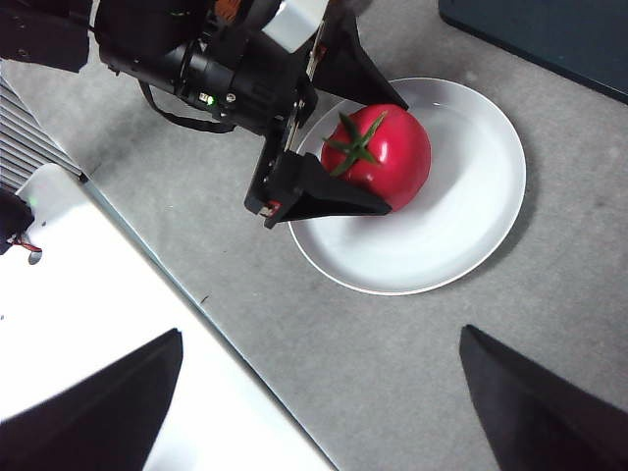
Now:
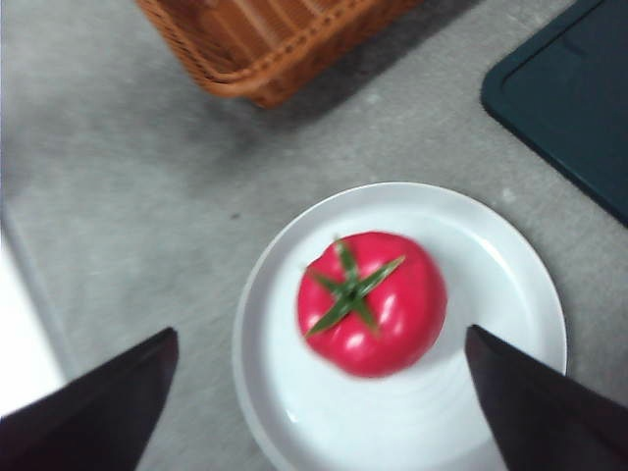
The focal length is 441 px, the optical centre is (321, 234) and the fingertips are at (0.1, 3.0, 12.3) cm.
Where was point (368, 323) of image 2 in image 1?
[371, 162]
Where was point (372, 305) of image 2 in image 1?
[371, 150]
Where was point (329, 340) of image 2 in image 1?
[347, 177]
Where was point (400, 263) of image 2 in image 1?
[387, 118]
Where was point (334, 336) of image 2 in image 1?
[350, 174]
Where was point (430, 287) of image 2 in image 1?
[412, 131]
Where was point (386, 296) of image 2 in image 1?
[380, 142]
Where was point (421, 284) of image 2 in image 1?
[404, 129]
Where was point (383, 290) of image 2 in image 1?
[377, 138]
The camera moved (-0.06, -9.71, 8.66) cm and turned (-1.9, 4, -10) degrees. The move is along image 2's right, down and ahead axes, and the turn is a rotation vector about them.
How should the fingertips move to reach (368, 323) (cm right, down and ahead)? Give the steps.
Same point in image 1: (371, 162)
Lens distortion: small
With the camera's turn undone = (371, 162) rotated by (1.9, -4, 10) degrees = (353, 155)
Shift in y = 155 − 323 = -168 px
Pixels from centre = 155 − 234 = -79 px
Depth = (focal length × move down − pixels from centre × move ahead) ÷ shift = (441 × (-9.71) − (-79) × 8.66) ÷ (-168) = (-4282.11 − (-684.14)) ÷ (-168) = -3597.97 ÷ (-168) = 21.4 cm
Right of the camera = (x − centre x) × depth ÷ focal length = (368 − 321) × 21.4 ÷ 441 = 2.3 cm
Down from the camera = (y − centre y) × depth ÷ focal length = (323 − 234) × 21.4 ÷ 441 = 4.3 cm
From the fingertips = (right, down, depth) − fingertips = (2.3, 4.3, 21.4) − (0.1, 3.0, 12.3) = (2.2, 1.3, 9.1) cm
Between the fingers? no
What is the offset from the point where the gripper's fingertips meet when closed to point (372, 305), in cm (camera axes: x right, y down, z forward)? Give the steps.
Same point in image 1: (371, 150)
Lens distortion: small
With the camera's turn undone = (371, 150) rotated by (1.9, -4, 10) degrees = (355, 143)
Shift in y = 143 − 305 = -162 px
Pixels from centre = 143 − 234 = -91 px
Depth = (focal length × move down − pixels from centre × move ahead) ÷ shift = (441 × (-9.71) − (-91) × 8.66) ÷ (-162) = (-4282.11 − (-788.06)) ÷ (-162) = -3494.05 ÷ (-162) = 21.6 cm
Right of the camera = (x − centre x) × depth ÷ focal length = (372 − 321) × 21.6 ÷ 441 = 2.5 cm
Down from the camera = (y − centre y) × depth ÷ focal length = (305 − 234) × 21.6 ÷ 441 = 3.5 cm
From the fingertips = (right, down, depth) − fingertips = (2.5, 3.5, 21.6) − (0.1, 3.0, 12.3) = (2.4, 0.5, 9.3) cm
Between the fingers? no
